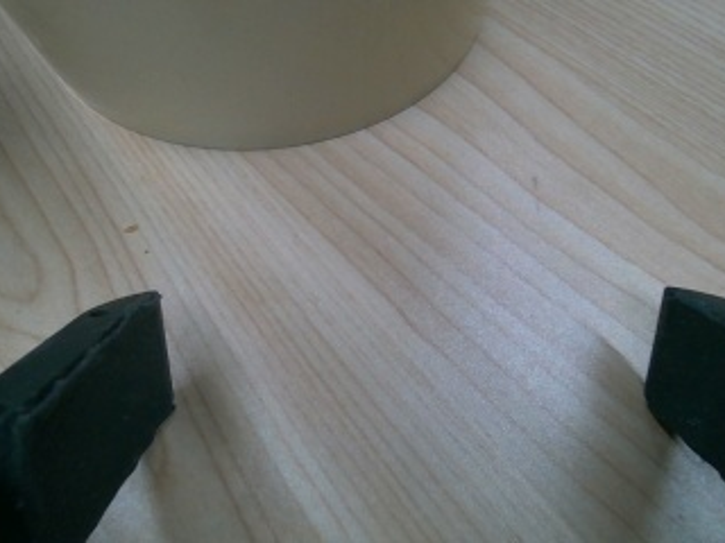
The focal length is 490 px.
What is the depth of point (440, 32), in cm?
11.6
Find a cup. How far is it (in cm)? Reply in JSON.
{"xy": [225, 73], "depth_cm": 10.0}
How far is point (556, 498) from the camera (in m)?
0.09
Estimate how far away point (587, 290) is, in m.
0.10
